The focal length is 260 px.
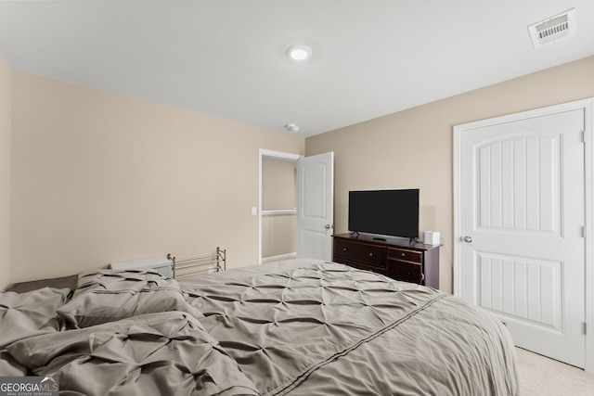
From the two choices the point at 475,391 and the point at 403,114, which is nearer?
the point at 475,391

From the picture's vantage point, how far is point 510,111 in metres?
2.53

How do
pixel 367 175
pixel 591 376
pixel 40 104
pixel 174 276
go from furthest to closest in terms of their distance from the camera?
pixel 367 175
pixel 174 276
pixel 40 104
pixel 591 376

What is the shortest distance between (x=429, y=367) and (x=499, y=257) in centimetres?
227

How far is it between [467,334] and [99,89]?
369 cm

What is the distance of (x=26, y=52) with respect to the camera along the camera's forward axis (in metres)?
2.06

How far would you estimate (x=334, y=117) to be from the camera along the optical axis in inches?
143

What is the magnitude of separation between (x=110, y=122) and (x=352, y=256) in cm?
323

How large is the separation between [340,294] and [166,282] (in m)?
0.98

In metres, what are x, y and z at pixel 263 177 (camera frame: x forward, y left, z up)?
(5.70, 0.75, 0.45)

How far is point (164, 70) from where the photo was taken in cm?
233

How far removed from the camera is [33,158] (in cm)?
241

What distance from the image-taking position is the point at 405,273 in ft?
9.29

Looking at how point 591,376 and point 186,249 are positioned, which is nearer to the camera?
point 591,376

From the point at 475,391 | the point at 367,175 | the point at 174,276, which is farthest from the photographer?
the point at 367,175

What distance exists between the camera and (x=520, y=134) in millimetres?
2443

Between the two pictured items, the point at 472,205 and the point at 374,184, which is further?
the point at 374,184

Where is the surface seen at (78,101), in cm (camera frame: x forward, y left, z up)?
(262, 222, 98)

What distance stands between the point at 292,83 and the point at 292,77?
0.14 m

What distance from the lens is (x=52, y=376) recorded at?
61 cm

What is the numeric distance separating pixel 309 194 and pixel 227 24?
2.92 metres

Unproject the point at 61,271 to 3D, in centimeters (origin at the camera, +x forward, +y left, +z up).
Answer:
(254, 232, -72)

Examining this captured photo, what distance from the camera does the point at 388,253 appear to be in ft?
9.77
